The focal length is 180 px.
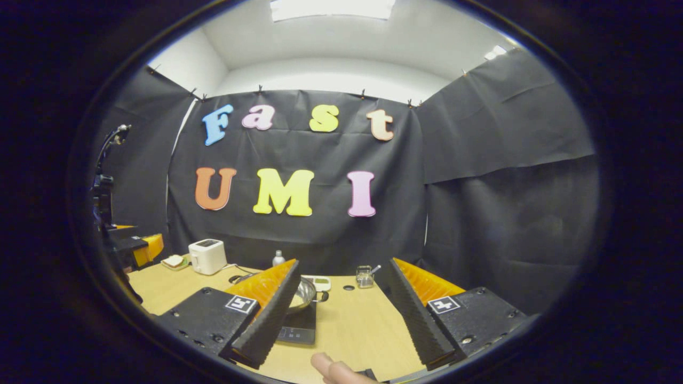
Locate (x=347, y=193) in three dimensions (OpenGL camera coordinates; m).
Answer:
(0.028, 0.016, -1.021)

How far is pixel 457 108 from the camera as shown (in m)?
0.69

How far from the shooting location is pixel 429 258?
89.7 centimetres

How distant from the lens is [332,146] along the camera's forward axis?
3.542 ft

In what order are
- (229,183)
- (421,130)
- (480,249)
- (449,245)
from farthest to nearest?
(421,130)
(229,183)
(449,245)
(480,249)

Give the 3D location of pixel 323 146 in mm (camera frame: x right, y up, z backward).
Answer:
(-124, 370, -1073)

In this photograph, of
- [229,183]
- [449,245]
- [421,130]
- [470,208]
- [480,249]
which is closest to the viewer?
[480,249]

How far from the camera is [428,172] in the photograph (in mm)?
993

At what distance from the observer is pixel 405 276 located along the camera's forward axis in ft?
0.37

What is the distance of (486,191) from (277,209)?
3.703 ft

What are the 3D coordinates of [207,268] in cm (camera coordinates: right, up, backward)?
(-64.9, -39.1, -55.2)

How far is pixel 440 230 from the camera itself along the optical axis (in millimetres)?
853

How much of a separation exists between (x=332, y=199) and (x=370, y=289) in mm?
608

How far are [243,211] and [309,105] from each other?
38.34 inches

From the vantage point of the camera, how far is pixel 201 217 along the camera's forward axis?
84.7cm

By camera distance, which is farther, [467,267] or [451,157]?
[451,157]

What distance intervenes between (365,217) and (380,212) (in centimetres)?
10.0

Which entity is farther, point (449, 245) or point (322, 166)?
point (322, 166)

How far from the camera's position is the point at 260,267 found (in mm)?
891

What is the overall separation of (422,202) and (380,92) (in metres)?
1.09

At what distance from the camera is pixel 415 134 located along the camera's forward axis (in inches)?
42.65

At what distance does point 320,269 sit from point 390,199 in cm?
65.0
